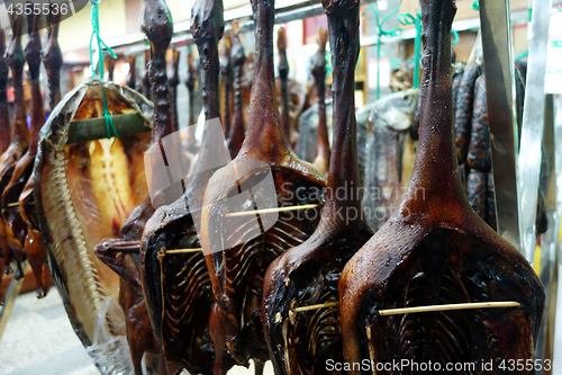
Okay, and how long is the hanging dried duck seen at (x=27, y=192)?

0.50 m

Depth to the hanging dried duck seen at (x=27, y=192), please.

1.14 m

